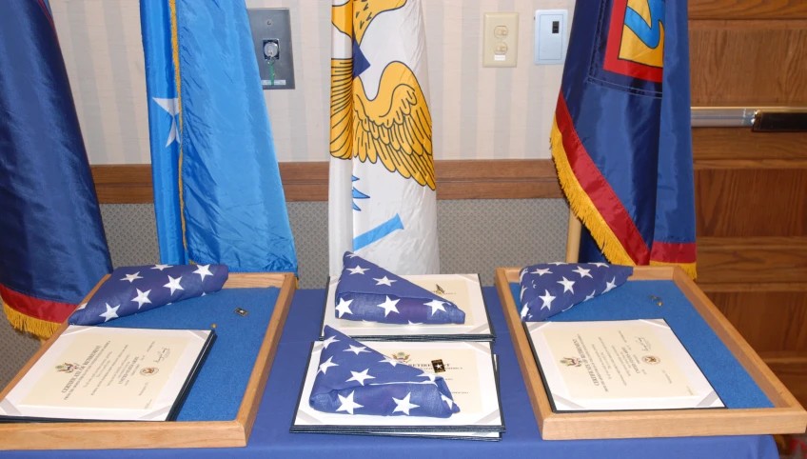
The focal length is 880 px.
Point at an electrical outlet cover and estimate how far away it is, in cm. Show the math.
Pixel: (500, 36)
Edges: (498, 66), (502, 12)
Apparent size = sqrt((502 - 498)**2 + (66 - 12)**2) = 54 px
Physical size ~ 10.5 cm
Depth = focal length * physical size / apparent size = 880 * 10.5 / 54 = 171.1 cm
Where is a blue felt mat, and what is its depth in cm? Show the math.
Pixel: (681, 327)
Edges: (512, 283), (773, 405)
Apparent size = sqrt((773 - 512)**2 + (405 - 283)**2) = 288 px
Physical size ~ 45.6 cm
Depth = focal length * physical size / apparent size = 880 * 45.6 / 288 = 139.3 cm
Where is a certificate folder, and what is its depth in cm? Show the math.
Pixel: (618, 367)
Edges: (532, 351), (713, 388)
Apparent size = sqrt((713 - 532)**2 + (388 - 351)**2) = 185 px
Physical size ~ 26.7 cm
Depth = focal length * physical size / apparent size = 880 * 26.7 / 185 = 127.0 cm
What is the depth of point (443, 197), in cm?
182.6
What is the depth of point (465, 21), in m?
1.709
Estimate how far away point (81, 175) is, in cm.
157.0
